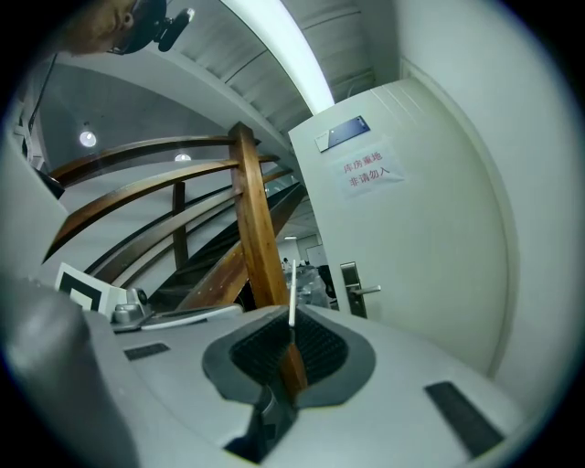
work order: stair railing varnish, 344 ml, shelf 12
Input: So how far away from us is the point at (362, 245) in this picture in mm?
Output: 553
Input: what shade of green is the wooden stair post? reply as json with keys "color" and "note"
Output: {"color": "brown", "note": "the post isn't green, it's brown wood"}
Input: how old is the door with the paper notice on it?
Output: can't tell from the photo
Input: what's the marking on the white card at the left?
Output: a thick black square outline
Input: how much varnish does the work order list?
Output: 344 ml
